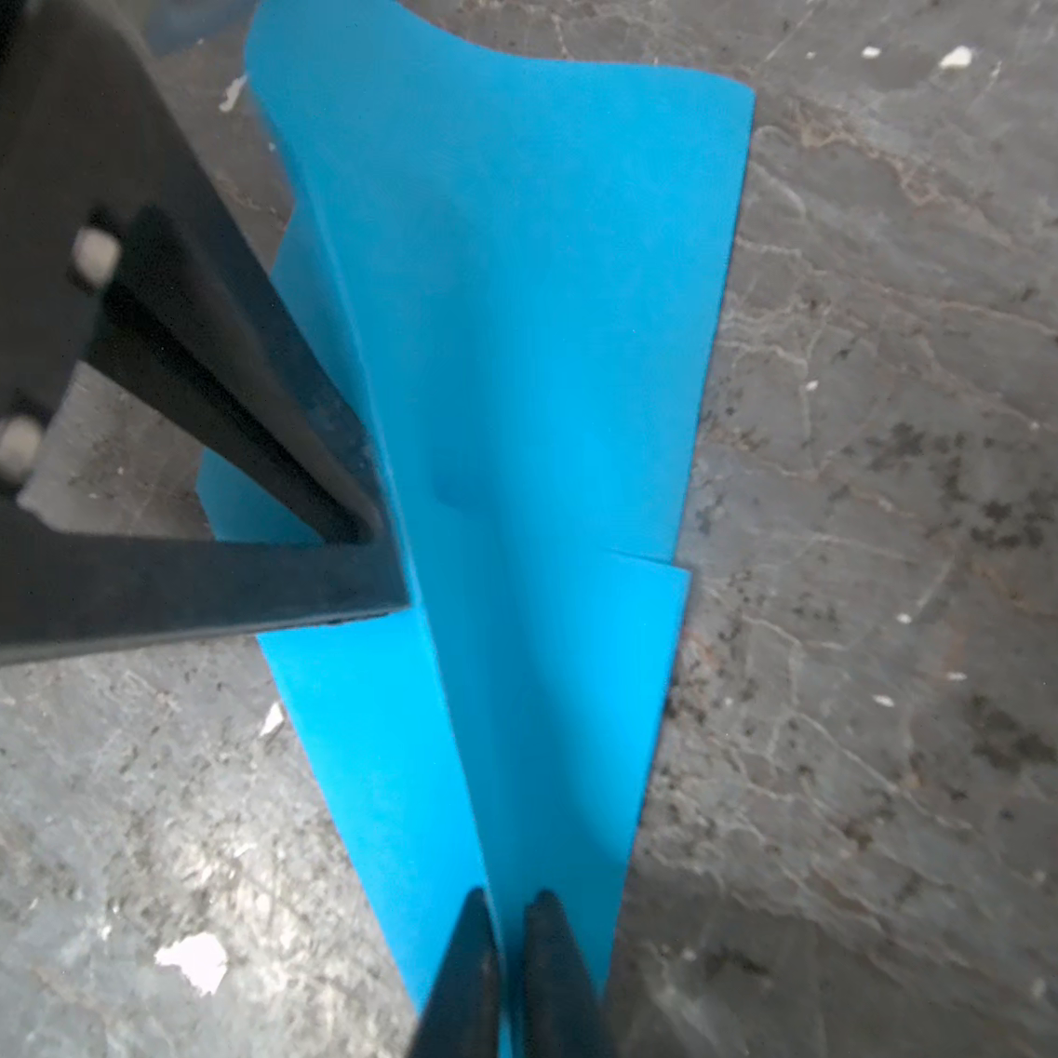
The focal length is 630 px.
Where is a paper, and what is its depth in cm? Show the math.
Pixel: (529, 387)
Edges: (383, 931), (503, 54)
Size in pixels = sqrt((503 - 383)^2 + (931 - 54)^2) = 885 px
Real size: about 17.2 cm
Depth = focal length * real size / size in pixels = 630 * 17.2 / 885 = 12.2 cm
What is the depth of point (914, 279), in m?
0.12
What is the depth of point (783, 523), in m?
0.11
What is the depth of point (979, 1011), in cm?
8.9
